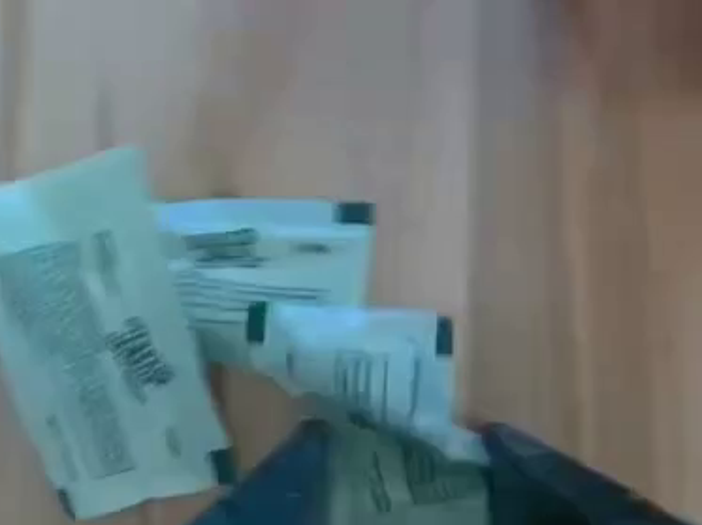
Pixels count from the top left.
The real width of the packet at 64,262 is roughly 3.3 cm.
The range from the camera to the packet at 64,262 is 10.3 cm.
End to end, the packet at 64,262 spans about 5.9 cm.
